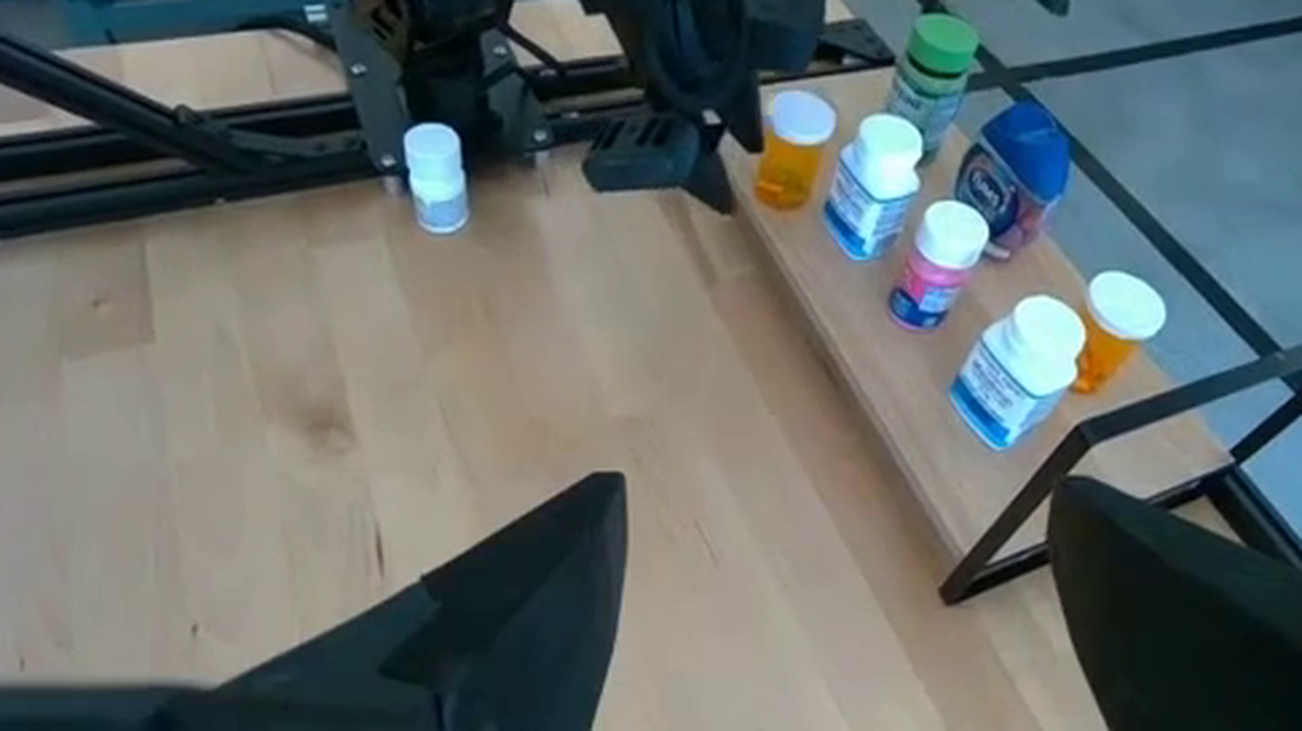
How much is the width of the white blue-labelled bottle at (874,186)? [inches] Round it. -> Around 2 in, I'd say.
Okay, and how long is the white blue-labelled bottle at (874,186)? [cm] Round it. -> I make the white blue-labelled bottle at (874,186) about 9 cm.
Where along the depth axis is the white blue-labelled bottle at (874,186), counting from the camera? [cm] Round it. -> That's 53 cm.
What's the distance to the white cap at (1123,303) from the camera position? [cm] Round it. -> Close to 50 cm.
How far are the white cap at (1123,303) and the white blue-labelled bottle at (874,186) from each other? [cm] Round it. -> That's roughly 16 cm.
